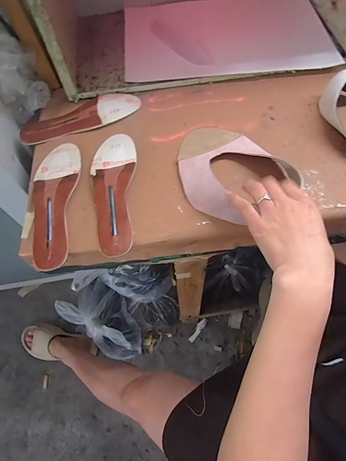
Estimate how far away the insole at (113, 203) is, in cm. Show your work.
Edges: (115, 134), (108, 256)
Actual size ≈ 20.0 cm
Apparent size = √((115 − 108)² + (256 − 134)²) = 122 px
Focal length ≈ 270 px
Depth = focal length × actual size / apparent size = 270 × 20.0 / 122 = 44.3 cm
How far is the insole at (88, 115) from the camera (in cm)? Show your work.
Edges: (20, 136), (140, 99)
Actual size ≈ 24.0 cm
Apparent size = √((140 − 20)² + (136 − 99)²) = 126 px
Depth = focal length × actual size / apparent size = 270 × 24.0 / 126 = 51.4 cm
